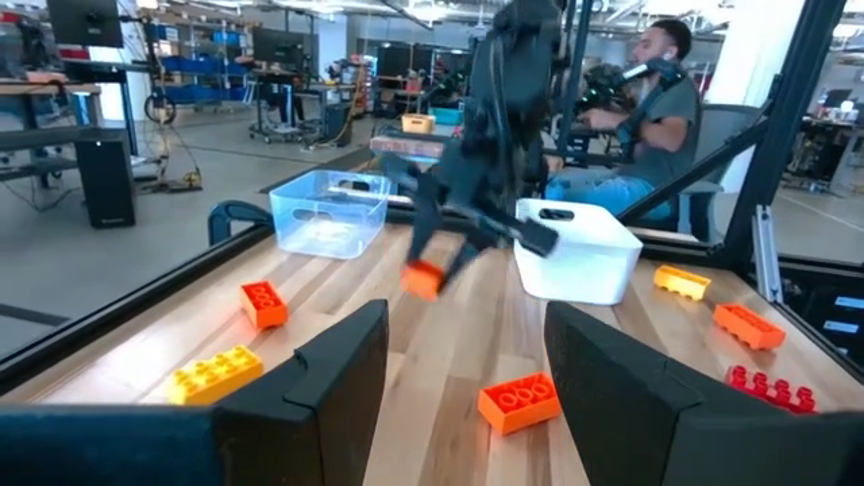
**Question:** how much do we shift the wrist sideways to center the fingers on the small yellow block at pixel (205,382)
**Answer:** left by 18.6 centimeters

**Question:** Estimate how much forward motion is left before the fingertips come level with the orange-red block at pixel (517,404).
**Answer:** 18.5 centimeters

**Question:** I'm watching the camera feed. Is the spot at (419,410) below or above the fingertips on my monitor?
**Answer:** below

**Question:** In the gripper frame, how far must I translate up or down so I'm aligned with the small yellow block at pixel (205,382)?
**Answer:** down by 15.5 centimeters

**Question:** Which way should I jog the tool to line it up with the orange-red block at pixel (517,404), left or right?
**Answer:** right

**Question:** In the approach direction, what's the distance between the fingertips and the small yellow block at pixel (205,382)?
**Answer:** 17.9 centimeters

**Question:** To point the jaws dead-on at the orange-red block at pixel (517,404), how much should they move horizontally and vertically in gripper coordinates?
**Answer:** right by 5.4 centimeters, then down by 17.9 centimeters

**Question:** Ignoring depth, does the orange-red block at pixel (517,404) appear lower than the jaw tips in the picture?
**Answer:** yes

